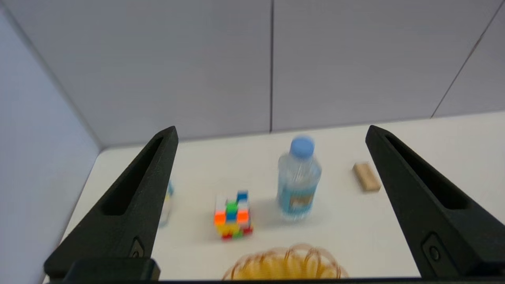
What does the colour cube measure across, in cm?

Roughly 5.8 centimetres.

